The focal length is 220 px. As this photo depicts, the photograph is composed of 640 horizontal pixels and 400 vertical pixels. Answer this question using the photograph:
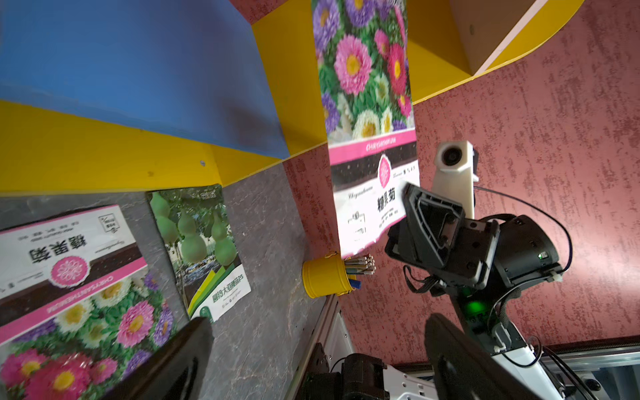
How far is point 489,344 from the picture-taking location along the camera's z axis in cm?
26.5

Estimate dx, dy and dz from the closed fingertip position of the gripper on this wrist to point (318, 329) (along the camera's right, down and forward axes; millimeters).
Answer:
(1, 258, 470)

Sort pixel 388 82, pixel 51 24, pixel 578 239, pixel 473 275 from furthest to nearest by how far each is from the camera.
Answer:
pixel 578 239 > pixel 473 275 > pixel 388 82 > pixel 51 24

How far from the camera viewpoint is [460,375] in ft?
0.240

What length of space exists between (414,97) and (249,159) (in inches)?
9.99

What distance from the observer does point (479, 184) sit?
0.597 m

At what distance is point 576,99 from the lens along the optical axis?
0.521 meters

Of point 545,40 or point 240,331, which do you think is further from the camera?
point 240,331

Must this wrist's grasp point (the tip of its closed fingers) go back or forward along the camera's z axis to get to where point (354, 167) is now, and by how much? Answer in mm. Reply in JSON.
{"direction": "forward", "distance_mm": 50}

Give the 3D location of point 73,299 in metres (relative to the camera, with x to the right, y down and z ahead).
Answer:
(-0.204, 0.079, 0.187)

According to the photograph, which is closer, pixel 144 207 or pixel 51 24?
pixel 51 24

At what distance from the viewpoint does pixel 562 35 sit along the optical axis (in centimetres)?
51.2

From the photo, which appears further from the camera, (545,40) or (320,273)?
(320,273)

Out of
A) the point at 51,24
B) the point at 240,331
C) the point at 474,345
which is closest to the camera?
the point at 474,345

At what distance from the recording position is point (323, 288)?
1.832ft

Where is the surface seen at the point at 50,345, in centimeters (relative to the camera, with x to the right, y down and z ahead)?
(-20.0, 10.3, 16.8)

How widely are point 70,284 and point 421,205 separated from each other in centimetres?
31.8

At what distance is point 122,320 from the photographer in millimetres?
212

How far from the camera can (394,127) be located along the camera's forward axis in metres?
0.177

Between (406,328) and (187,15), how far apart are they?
0.831 m

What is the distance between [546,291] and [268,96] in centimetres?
80.8

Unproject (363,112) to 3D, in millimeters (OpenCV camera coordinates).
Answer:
(30, -53, 148)

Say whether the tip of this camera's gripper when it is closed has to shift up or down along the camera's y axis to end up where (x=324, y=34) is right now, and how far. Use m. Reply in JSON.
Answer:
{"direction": "up", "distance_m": 0.136}

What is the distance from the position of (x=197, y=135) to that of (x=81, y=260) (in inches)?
5.93

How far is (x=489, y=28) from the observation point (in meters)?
0.211

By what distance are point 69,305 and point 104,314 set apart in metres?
0.026

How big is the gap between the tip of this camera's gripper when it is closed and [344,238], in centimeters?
5.9
